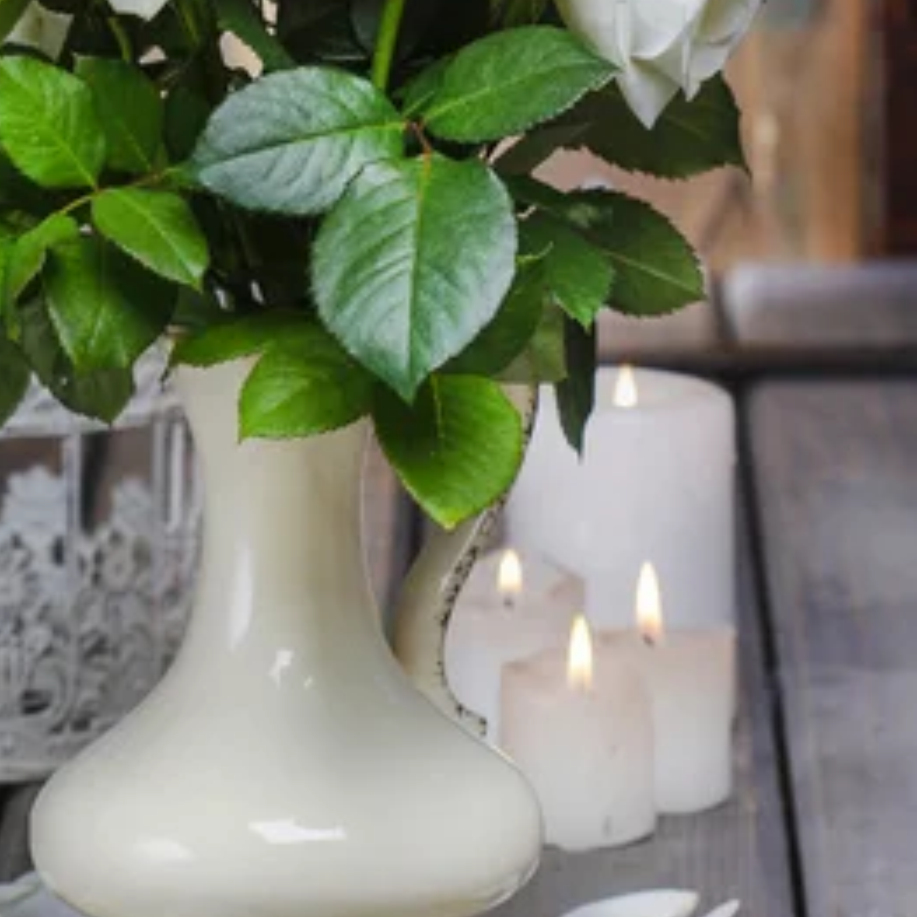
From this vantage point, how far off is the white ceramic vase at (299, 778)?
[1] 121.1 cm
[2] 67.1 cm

1

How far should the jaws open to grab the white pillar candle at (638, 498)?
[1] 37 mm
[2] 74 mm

2

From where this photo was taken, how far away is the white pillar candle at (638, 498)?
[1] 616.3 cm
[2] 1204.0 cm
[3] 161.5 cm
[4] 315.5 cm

3

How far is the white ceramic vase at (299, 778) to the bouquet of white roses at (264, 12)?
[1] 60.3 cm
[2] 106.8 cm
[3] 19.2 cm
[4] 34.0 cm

3

